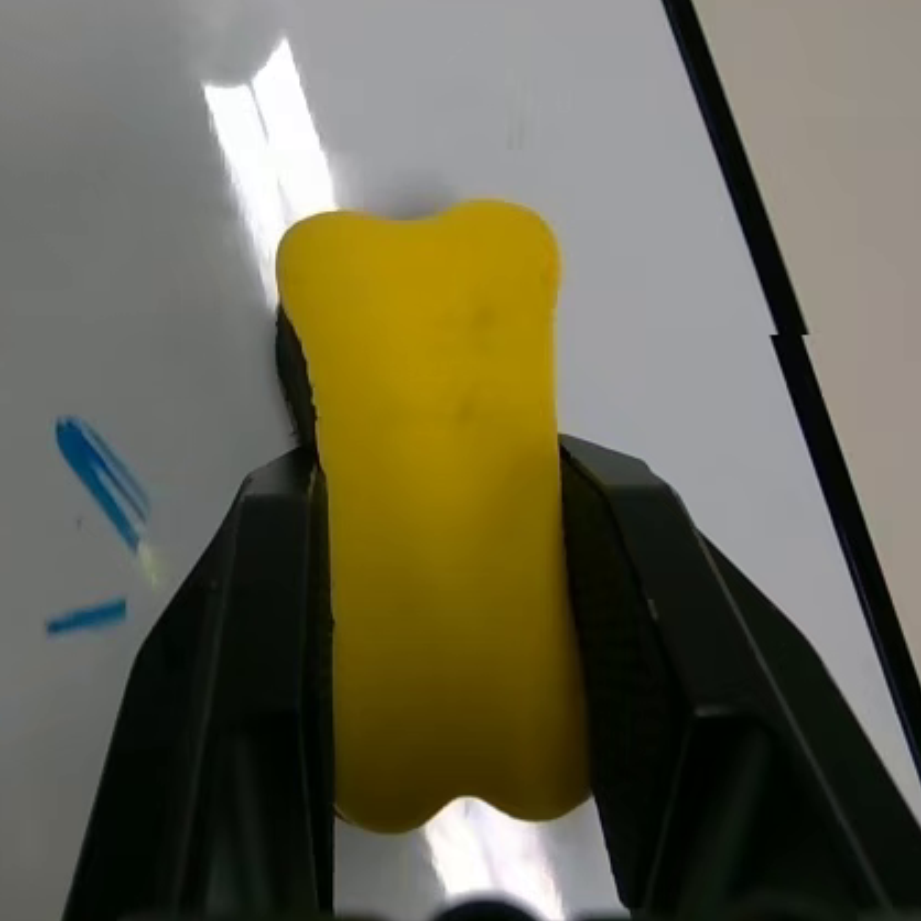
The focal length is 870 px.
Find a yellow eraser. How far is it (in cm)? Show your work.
Position in the image: (430, 373)
Endpoints: (414, 219), (459, 799)
Size in pixels = √((459 − 414)² + (799 − 219)²) = 582 px
True size ≈ 5.8 cm
Depth = focal length × true size / size in pixels = 870 × 5.8 / 582 = 8.7 cm
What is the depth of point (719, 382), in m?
0.11
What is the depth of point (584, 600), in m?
0.08
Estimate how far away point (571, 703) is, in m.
0.08
